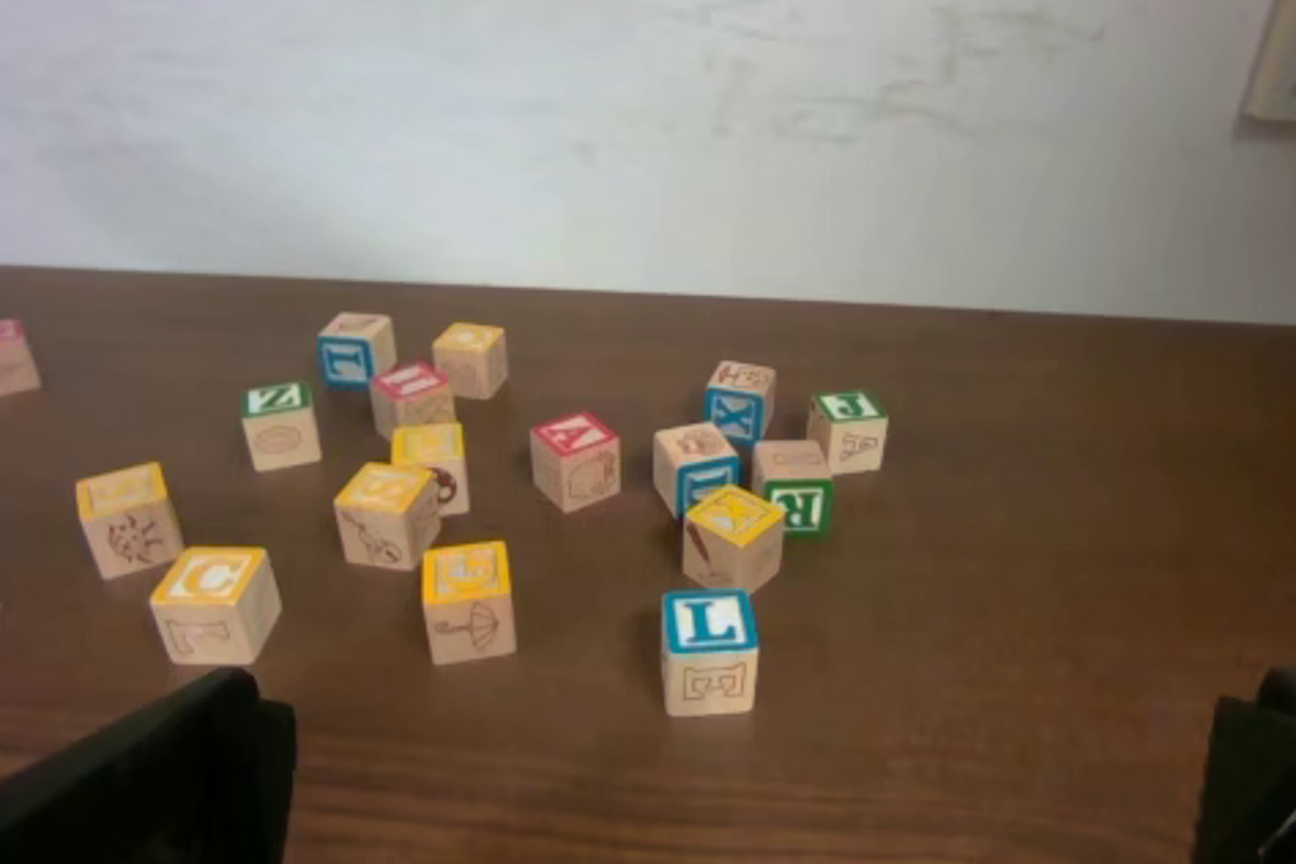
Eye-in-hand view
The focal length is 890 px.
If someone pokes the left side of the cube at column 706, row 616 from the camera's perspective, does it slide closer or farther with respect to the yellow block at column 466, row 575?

farther

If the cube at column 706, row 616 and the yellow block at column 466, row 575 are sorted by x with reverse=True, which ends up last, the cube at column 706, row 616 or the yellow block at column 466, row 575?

the yellow block

